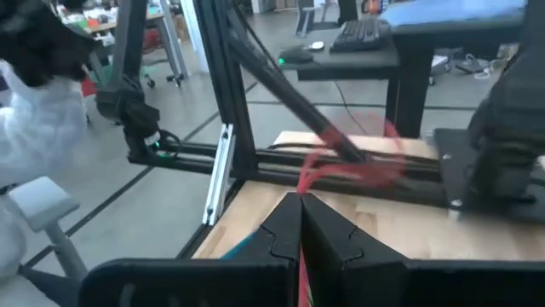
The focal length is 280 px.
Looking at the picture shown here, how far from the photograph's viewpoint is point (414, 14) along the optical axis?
756 mm

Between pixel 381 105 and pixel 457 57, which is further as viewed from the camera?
pixel 457 57

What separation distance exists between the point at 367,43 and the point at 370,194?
614 mm

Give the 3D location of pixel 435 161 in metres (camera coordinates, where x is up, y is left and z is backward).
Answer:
(-0.009, -0.254, -0.431)

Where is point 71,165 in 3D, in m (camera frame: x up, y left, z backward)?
(-0.086, 1.716, -2.308)

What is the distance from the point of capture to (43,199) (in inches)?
22.72

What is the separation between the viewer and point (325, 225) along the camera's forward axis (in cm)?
7.6

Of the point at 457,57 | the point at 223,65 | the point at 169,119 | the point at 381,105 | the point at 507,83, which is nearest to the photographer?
the point at 507,83

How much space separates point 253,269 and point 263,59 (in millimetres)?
354

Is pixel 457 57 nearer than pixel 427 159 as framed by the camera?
No

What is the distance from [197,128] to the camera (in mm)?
2544

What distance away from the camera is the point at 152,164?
0.555m

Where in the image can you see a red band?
(353, 166)

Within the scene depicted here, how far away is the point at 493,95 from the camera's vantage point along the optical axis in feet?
0.982

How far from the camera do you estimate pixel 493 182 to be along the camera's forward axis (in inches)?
13.08

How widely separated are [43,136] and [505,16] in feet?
3.038

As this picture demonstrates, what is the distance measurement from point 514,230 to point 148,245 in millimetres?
1511

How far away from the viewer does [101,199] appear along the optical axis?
1835 mm
